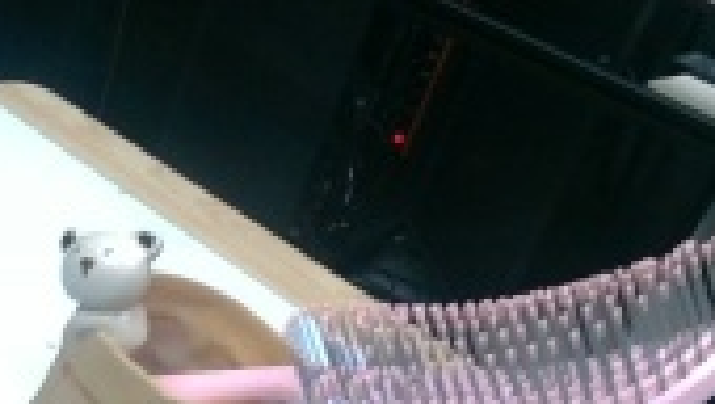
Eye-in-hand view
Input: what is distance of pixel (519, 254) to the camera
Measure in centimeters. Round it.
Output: 179
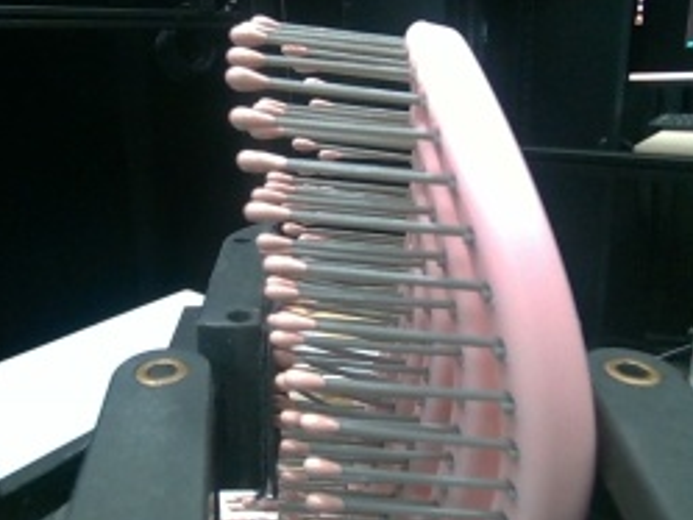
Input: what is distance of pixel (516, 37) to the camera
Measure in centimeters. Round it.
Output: 187
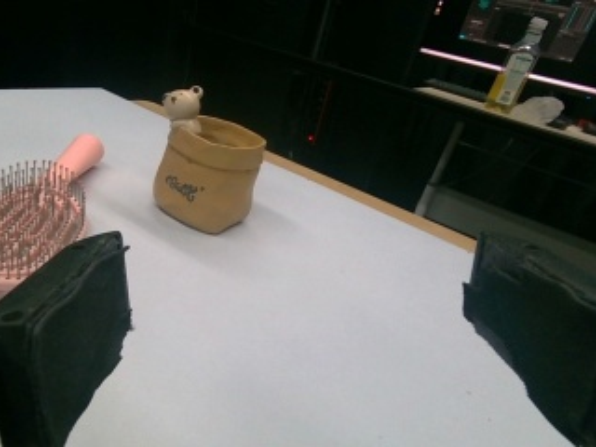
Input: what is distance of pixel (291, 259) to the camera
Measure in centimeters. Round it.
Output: 33
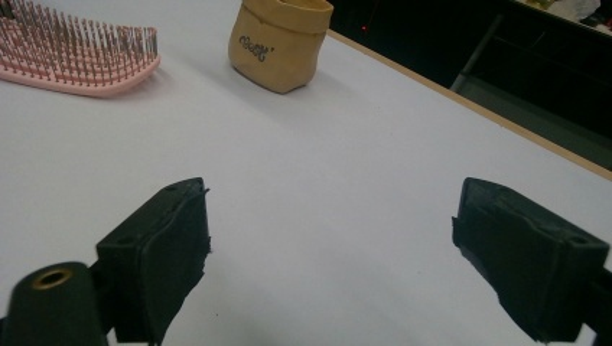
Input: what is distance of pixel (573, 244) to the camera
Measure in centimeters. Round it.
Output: 6
